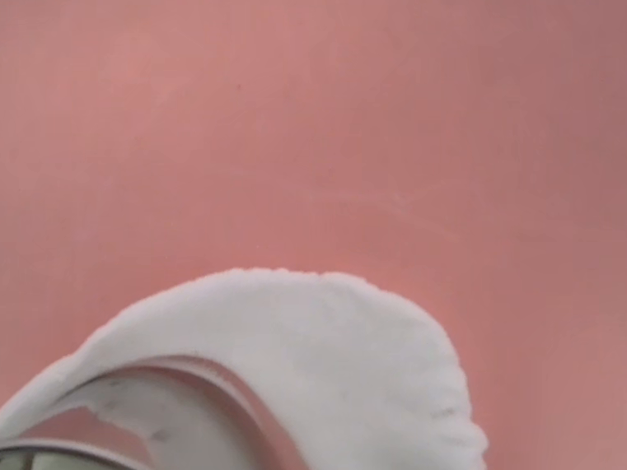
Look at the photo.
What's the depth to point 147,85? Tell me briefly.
I'd estimate 115 millimeters.

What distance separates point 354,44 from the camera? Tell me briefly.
I'd estimate 110 millimeters.

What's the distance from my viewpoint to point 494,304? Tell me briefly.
Close to 111 millimeters.

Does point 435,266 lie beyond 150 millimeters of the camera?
nope

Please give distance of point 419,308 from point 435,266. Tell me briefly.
Just about 8 millimeters.

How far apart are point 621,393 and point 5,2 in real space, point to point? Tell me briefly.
Roughly 145 millimeters in a straight line.

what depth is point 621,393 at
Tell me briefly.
I'd say 110 millimeters.

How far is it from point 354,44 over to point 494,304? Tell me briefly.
Around 53 millimeters.

